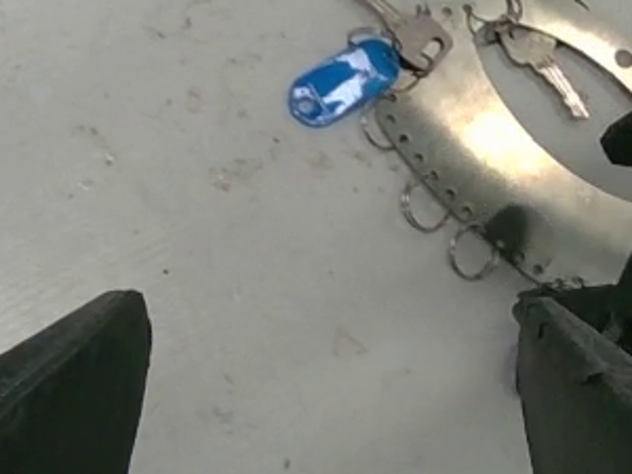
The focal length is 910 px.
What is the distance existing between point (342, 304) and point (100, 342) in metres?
0.235

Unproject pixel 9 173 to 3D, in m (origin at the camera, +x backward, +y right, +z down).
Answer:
(-0.338, -0.111, -0.023)

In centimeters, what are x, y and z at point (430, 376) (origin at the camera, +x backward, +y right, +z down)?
(-35.6, 4.5, 5.4)

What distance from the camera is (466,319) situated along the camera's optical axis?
0.364 m

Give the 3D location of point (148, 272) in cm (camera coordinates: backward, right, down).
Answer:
(-34.1, -6.1, 1.3)

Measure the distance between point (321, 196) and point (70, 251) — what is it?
97mm

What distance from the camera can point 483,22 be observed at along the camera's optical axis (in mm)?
390

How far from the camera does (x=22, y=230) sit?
13.19 inches

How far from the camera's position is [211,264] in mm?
347

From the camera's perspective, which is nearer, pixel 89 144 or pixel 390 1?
pixel 89 144

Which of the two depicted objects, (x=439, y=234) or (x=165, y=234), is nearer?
(x=165, y=234)

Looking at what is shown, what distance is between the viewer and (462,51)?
385 mm

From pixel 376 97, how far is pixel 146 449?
6.39 inches

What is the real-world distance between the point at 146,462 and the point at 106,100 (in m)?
0.135

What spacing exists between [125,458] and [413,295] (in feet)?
0.763

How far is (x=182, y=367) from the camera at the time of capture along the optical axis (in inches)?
13.29

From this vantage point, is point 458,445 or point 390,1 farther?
point 390,1

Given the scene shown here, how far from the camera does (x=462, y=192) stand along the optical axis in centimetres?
37.1

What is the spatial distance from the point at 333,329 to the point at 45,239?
11.2cm

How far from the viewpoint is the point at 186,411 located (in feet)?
1.099

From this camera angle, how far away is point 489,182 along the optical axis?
37.6 cm
